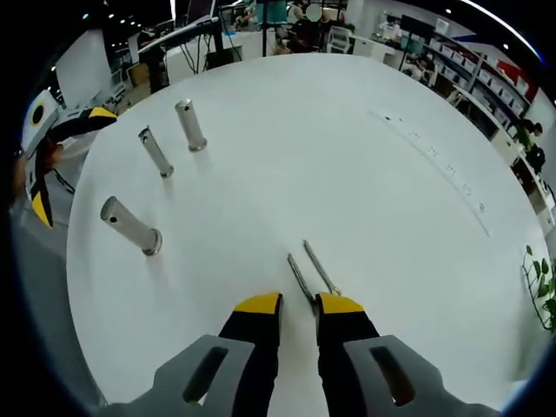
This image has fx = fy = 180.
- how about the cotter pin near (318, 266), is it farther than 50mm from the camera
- yes
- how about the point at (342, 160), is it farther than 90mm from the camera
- yes
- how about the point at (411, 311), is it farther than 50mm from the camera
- yes
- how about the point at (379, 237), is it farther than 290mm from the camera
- no
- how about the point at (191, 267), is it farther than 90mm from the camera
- yes
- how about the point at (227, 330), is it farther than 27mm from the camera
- yes
